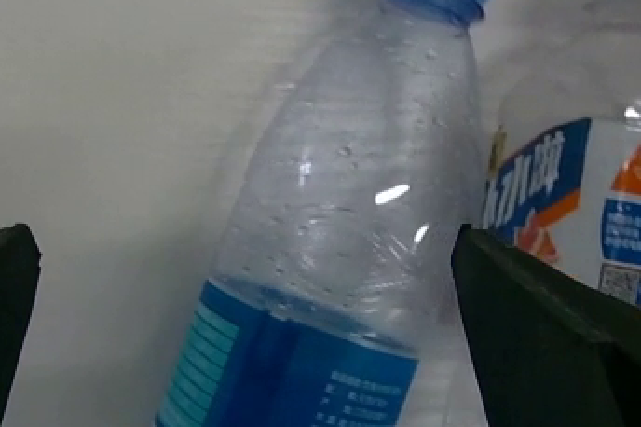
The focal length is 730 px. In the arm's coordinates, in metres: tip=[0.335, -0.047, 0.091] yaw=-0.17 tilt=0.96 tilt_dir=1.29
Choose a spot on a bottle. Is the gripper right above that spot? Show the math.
Bottle: at (328, 289)
Spot straight below the gripper: (218, 238)
Error right in the picture ≈ 0.026 m
Error up in the picture ≈ -0.012 m
Picture right, in the arm's axes = (cos(yaw), sin(yaw)) = (cos(-0.17), sin(-0.17)) = (0.986, -0.169)
Picture up, in the arm's axes = (-sin(yaw), cos(yaw)) = (0.169, 0.986)
Move = error right × picture right + error up × picture up = 0.026 × (0.986, -0.169) + (-0.012) × (0.169, 0.986) = (0.024, -0.016) m
Target = tip + move = (0.335, -0.047) + (0.024, -0.016) = (0.359, -0.063) m
Length of the move = √(0.024² + (-0.016)²) = 0.029 m
Lined up (within 0.02 m)? 0.029 ≥ 0.02, so no
